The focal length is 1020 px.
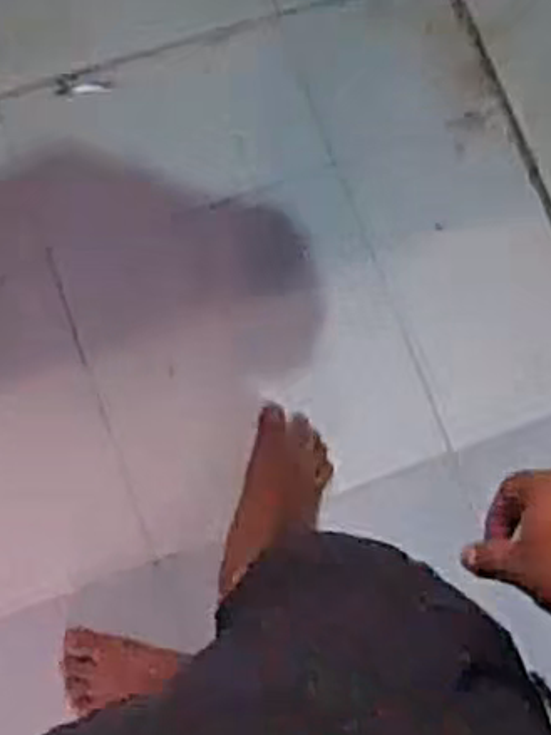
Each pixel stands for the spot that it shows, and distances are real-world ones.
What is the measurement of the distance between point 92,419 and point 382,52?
60.2 cm

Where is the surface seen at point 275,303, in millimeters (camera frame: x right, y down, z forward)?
(-2, -84, 1327)

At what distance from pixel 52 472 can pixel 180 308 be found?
27.0 cm

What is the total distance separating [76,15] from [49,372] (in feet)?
1.512

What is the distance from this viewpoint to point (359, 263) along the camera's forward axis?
1338 millimetres

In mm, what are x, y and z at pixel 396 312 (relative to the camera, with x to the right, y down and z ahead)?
(151, -74, 1350)

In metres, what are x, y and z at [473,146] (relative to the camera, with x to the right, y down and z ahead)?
(0.250, -0.286, 1.339)

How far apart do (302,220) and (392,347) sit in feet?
0.657

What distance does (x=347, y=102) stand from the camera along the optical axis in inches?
51.84

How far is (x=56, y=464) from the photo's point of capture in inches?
51.86

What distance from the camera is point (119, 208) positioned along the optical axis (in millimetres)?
1284

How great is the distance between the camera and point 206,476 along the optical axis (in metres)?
1.333

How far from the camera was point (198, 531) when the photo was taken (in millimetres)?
1333

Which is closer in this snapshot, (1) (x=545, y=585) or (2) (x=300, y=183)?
(1) (x=545, y=585)

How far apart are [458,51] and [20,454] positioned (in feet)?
2.513

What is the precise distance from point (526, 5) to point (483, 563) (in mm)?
910

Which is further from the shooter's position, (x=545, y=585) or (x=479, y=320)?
(x=479, y=320)

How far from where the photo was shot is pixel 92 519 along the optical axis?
1.328 m

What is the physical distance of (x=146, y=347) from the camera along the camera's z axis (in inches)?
51.97

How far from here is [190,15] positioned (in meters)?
1.301
